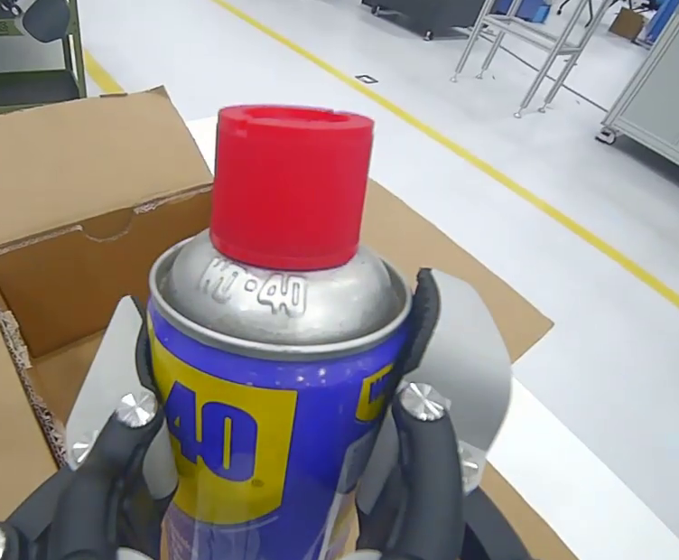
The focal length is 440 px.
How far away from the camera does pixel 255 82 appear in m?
2.544

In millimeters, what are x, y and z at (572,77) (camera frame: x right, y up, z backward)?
(1975, 1732, -4008)

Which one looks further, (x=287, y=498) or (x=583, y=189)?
(x=583, y=189)

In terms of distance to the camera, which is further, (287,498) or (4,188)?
(4,188)

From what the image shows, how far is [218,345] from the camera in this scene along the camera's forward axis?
0.269 feet

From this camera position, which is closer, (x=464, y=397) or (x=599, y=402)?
(x=464, y=397)

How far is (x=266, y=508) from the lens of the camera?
0.097 meters

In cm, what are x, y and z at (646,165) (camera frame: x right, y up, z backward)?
(195.3, 73.0, -303.0)

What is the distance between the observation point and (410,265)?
0.379m

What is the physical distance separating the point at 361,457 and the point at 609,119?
3.629m

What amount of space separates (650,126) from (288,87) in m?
2.286

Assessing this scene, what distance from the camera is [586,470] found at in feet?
1.621

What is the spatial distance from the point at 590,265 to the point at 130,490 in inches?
89.00

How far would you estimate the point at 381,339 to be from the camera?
0.092 m

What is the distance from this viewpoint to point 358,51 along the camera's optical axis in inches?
128.68

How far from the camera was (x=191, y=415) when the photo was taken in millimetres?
89

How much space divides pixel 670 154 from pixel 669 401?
78.94 inches
